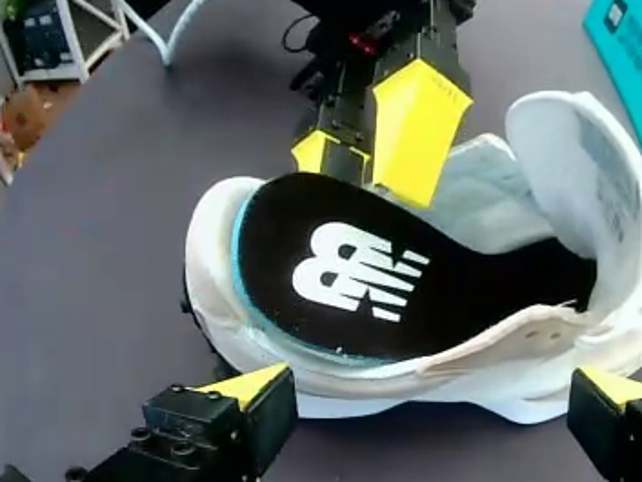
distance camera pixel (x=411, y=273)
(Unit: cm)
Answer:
13.5
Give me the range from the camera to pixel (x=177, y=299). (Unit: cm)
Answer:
23.2
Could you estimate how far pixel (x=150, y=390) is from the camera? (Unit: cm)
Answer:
20.3
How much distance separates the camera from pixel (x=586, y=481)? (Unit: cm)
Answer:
15.3
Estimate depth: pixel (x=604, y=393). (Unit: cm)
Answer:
7.3
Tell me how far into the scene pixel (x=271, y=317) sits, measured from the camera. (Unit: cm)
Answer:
11.4
